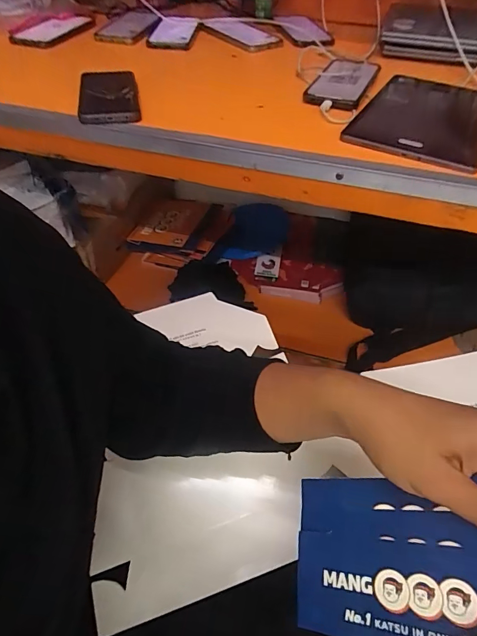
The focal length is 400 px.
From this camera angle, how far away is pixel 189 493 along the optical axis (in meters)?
0.447

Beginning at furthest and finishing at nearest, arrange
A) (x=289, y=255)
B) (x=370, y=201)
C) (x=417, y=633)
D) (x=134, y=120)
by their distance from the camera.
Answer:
(x=289, y=255), (x=134, y=120), (x=370, y=201), (x=417, y=633)

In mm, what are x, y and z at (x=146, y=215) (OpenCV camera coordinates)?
(-279, -307, 1247)

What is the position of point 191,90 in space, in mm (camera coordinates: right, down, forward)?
(-89, -429, 798)

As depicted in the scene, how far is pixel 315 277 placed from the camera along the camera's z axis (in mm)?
1091

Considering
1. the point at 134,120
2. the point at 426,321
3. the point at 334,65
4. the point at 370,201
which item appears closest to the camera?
the point at 370,201

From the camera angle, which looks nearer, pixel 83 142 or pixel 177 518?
pixel 177 518

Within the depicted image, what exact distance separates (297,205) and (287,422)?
1.094 metres

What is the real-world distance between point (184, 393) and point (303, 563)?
0.154 m

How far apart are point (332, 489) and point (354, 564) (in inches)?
1.90

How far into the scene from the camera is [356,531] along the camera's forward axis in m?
0.255

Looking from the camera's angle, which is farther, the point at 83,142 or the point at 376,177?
the point at 83,142

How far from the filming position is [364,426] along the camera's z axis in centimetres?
24.2

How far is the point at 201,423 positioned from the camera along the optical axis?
334mm

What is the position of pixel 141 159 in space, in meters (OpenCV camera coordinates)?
(-0.125, -0.203, 0.533)

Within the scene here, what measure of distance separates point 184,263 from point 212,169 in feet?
2.076

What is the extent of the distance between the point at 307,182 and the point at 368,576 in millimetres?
408

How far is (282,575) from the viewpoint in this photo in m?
0.394

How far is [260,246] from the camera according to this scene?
118.5 cm

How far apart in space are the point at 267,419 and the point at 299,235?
0.957 metres

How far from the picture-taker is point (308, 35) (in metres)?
0.808

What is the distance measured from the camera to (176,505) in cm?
44.1

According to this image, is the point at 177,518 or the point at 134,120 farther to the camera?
the point at 134,120
